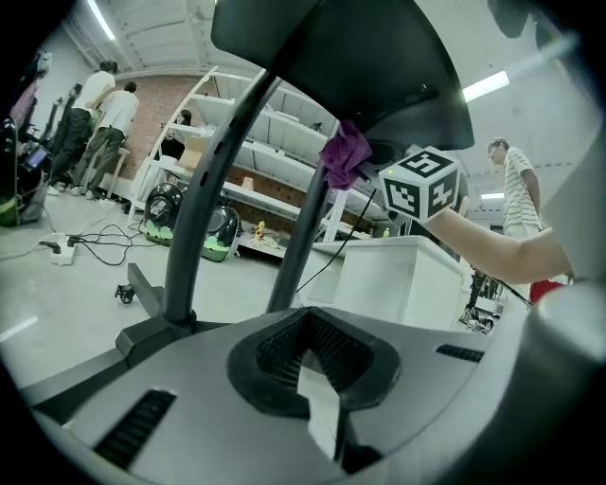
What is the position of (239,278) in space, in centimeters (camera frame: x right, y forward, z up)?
(-40.1, 82.2, -24.6)

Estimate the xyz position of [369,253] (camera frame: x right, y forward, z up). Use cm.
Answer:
(21.7, 45.0, -5.1)

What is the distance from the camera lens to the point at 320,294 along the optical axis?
0.798m

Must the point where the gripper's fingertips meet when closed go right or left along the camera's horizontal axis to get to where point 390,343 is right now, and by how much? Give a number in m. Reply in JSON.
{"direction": "right", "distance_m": 0.034}

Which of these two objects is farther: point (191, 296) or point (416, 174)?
point (191, 296)

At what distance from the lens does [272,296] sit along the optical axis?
29.0 centimetres

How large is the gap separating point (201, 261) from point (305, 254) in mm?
862

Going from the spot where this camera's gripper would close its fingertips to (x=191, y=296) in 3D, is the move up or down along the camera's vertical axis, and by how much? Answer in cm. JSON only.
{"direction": "down", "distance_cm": 4.4}

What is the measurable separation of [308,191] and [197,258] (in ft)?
0.779

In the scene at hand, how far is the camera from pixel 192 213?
0.170 m

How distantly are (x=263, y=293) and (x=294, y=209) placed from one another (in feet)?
2.599

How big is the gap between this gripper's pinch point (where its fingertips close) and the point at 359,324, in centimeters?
4.2

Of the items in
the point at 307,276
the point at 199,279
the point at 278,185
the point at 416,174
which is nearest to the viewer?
the point at 416,174

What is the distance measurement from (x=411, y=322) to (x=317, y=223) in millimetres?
331

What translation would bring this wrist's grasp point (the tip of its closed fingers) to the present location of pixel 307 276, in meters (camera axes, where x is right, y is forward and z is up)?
(0.011, 0.796, -0.192)

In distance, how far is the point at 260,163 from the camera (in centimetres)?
147.5

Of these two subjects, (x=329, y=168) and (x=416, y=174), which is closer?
(x=416, y=174)

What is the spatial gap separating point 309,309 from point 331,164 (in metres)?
0.229

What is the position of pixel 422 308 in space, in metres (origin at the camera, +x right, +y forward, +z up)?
(0.306, 0.286, -0.182)

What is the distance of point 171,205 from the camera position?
720 millimetres

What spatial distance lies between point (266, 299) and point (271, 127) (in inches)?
67.28

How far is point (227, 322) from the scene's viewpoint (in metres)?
0.406

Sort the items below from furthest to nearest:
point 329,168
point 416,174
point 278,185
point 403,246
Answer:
point 278,185 → point 403,246 → point 329,168 → point 416,174

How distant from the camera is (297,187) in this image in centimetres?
189.1

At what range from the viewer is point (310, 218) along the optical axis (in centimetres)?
27.8

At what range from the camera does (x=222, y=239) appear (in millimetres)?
911

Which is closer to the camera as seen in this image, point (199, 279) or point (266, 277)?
point (199, 279)
